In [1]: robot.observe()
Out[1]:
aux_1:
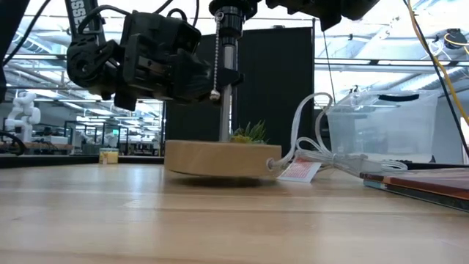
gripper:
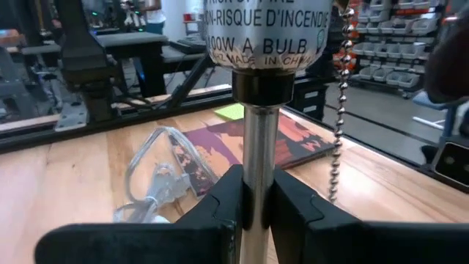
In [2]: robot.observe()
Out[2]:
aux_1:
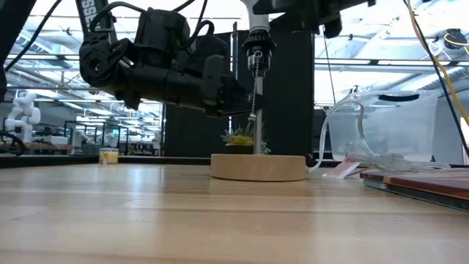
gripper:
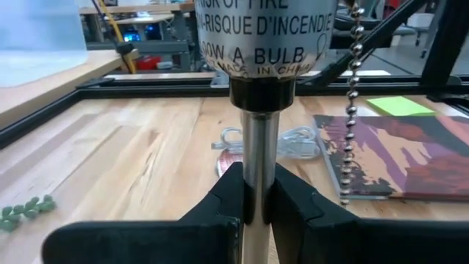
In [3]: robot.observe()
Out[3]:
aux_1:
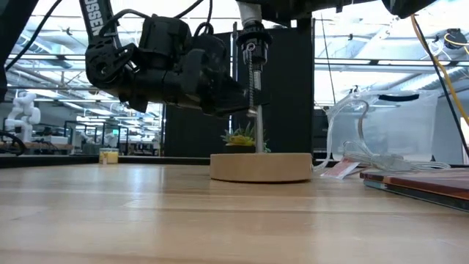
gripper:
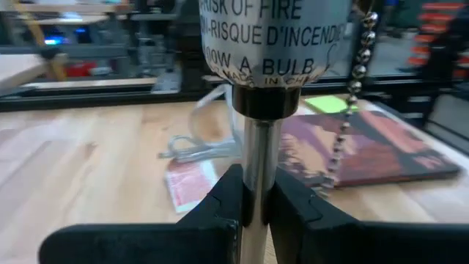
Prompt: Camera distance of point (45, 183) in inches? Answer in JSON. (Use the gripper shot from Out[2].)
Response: {"result_in": 10.6}

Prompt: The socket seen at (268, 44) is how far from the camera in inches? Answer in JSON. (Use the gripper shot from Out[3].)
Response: {"result_in": 2.3}

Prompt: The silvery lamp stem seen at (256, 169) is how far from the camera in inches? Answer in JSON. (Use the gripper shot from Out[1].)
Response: {"result_in": 3.1}

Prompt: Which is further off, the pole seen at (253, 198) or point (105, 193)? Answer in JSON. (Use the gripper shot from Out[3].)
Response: {"result": "point (105, 193)"}

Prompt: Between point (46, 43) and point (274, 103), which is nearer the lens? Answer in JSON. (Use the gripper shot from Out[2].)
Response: {"result": "point (274, 103)"}

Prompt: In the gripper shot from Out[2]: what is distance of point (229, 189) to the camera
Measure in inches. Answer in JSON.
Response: {"result_in": 3.0}

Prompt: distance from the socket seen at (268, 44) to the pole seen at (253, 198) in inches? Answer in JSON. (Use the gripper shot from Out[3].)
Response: {"result_in": 2.0}

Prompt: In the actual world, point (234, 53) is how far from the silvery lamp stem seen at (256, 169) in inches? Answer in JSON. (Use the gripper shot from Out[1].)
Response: {"result_in": 1.5}

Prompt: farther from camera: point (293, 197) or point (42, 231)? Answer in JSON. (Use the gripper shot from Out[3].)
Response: {"result": "point (42, 231)"}

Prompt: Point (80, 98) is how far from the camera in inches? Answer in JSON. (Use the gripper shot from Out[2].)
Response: {"result_in": 19.6}

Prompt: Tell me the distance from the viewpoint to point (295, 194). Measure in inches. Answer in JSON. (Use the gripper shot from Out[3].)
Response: {"result_in": 2.9}

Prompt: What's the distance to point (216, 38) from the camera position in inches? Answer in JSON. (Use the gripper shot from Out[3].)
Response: {"result_in": 2.5}

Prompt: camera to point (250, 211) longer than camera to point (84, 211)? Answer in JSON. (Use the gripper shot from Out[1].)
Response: {"result": false}

